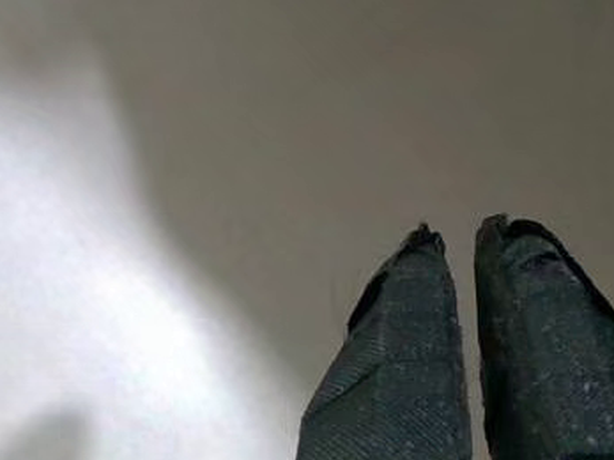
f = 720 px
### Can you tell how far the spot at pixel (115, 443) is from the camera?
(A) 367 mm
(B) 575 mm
A

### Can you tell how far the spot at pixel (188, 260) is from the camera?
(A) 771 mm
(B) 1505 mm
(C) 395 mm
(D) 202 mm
C

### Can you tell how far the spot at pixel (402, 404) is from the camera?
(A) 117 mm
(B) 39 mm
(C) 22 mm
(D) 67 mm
D

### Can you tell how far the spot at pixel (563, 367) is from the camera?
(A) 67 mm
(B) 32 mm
A

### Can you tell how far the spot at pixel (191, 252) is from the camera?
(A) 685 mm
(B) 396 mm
B

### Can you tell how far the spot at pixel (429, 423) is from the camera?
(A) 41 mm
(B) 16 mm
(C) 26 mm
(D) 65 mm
D

